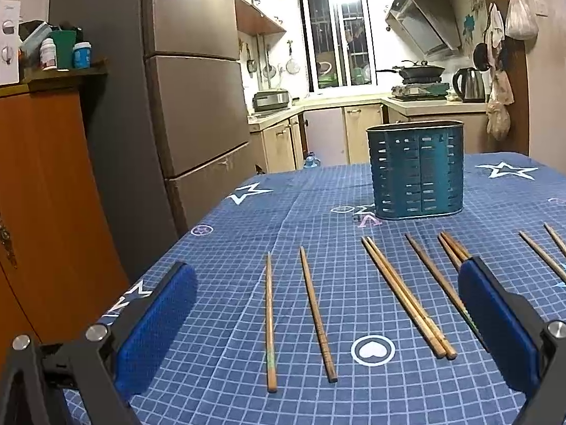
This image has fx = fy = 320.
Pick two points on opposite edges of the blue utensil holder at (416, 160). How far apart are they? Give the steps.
Real size ≈ 14.4 cm
Edge pixels: (371, 173), (463, 166)
Size in pixels = sqrt((463 - 371)^2 + (173 - 166)^2) = 92 px
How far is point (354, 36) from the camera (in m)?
3.368
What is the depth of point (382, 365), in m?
0.215
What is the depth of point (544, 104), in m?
1.260
